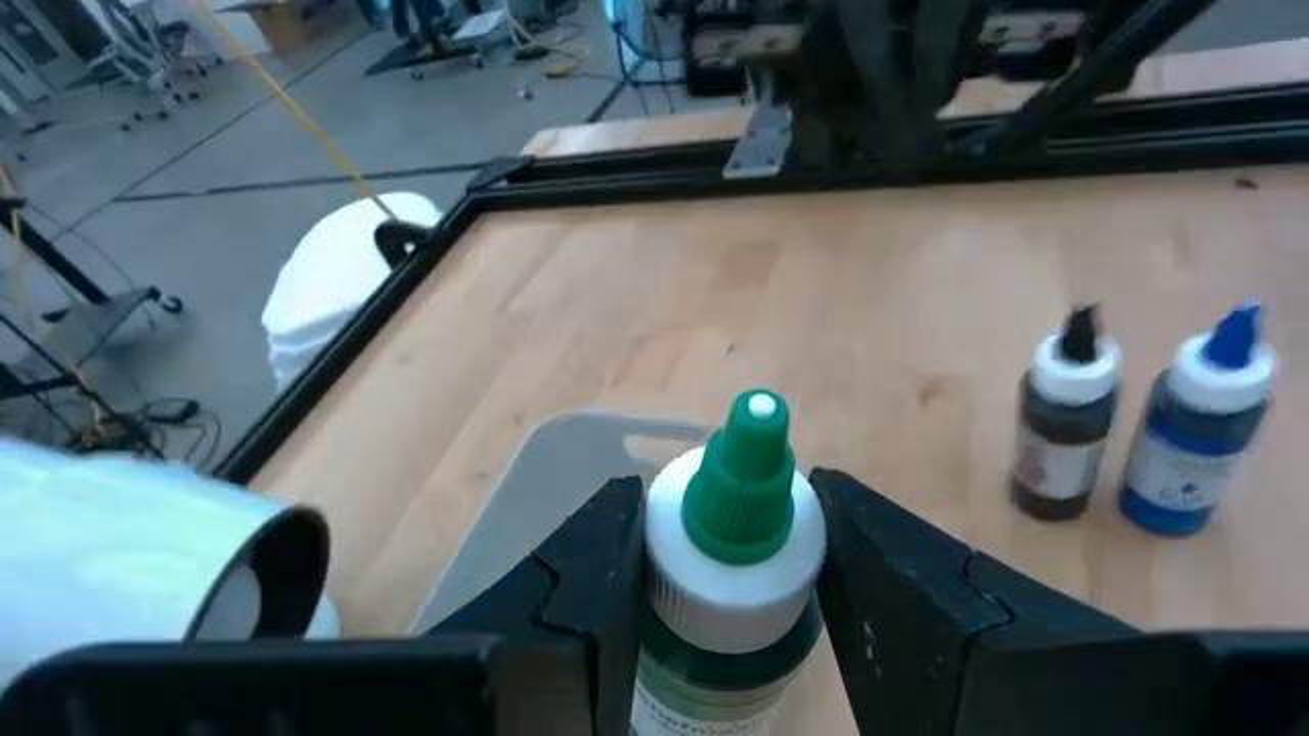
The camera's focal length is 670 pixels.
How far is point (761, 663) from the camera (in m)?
0.095
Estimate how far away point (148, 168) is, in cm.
470.2
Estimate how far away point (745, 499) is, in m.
0.082
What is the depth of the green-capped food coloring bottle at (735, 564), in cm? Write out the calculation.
True size ≈ 2.3 cm
Edges: (646, 559), (818, 570)
Size in pixels = sqrt((818 - 646)^2 + (570 - 559)^2) = 172 px
Depth = focal length * true size / size in pixels = 670 * 2.3 / 172 = 9.0 cm
